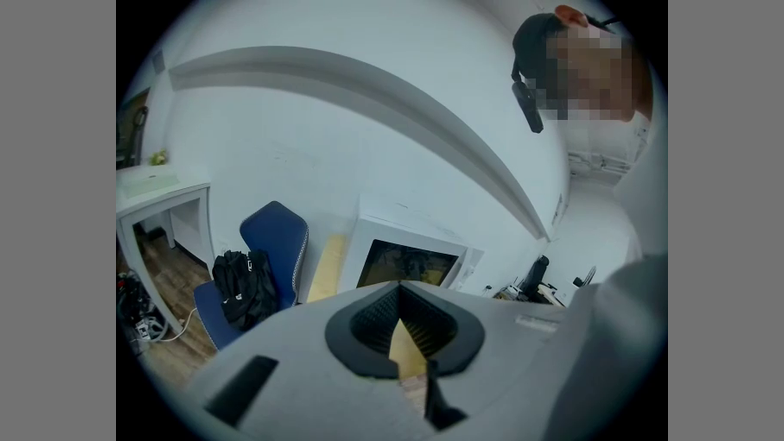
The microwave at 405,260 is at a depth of 312 mm.
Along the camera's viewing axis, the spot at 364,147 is 571 mm out.
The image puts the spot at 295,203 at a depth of 563 mm.
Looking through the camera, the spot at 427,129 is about 611 mm away.
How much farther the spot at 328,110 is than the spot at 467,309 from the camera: 407 mm.
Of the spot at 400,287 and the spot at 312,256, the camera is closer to the spot at 400,287.
